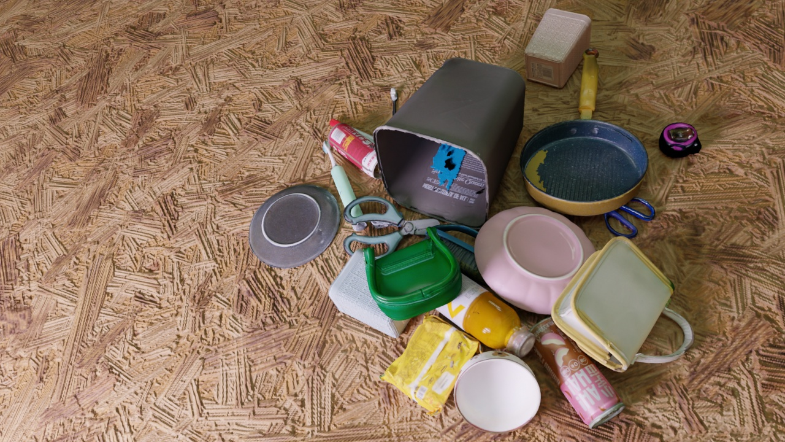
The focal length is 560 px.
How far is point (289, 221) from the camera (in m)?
1.02
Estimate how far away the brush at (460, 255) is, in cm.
90.1
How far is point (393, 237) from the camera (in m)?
0.96
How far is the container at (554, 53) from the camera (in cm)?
106.1
